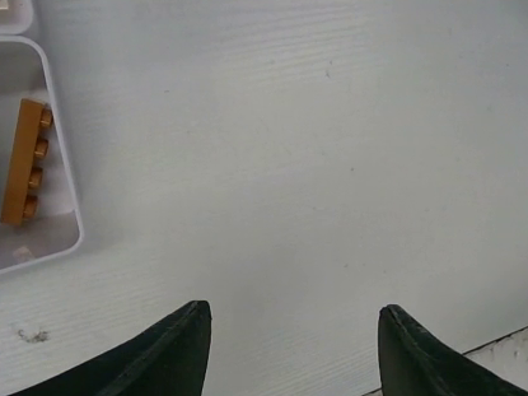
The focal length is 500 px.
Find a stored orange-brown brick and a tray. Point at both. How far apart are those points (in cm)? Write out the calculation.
Stored orange-brown brick: pixel (24, 162), depth ≈ 24.5 cm
Tray: pixel (64, 233), depth ≈ 25.7 cm
Gap in the image plane ≈ 3.8 cm
Depth gap = 25.7 − 24.5 = 1.2 cm
Straight-line distance = √(gap in the image plane² + depth gap²) = √(3.8² + 1.2²) = 4.0 cm
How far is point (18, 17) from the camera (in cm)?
24.8
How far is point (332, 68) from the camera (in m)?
0.33
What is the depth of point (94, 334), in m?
0.32
